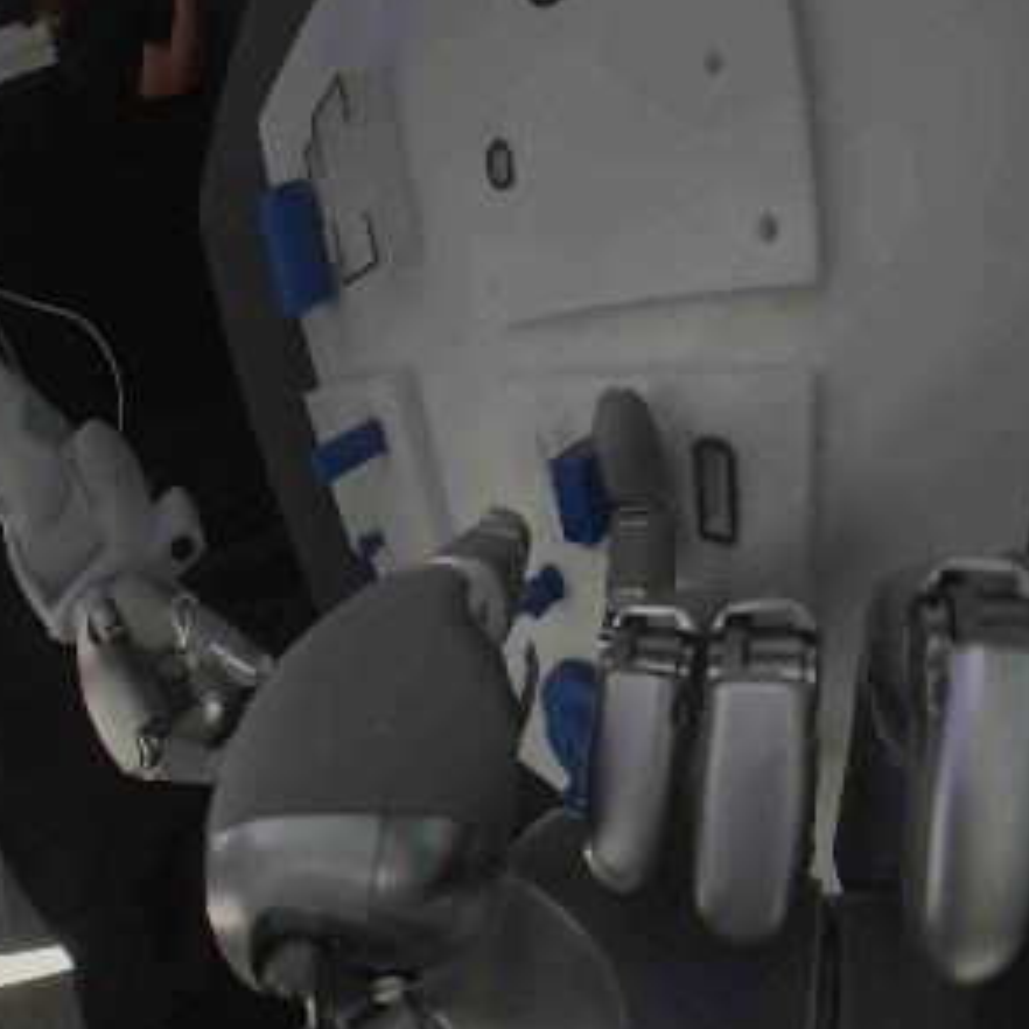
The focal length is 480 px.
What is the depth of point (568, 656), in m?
0.220
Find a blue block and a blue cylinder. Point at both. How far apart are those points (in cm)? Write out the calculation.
Blue block: at (292, 236), depth ≈ 20.7 cm
Blue cylinder: at (337, 456), depth ≈ 21.5 cm
Gap across the image ≈ 10.4 cm
Depth gap = 21.5 - 20.7 = 0.8 cm
Total distance = √(gap across the image² + depth gap²) = √(10.4² + 0.8²) = 10.4 cm
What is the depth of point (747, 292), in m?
0.105
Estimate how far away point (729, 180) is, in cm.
8.8
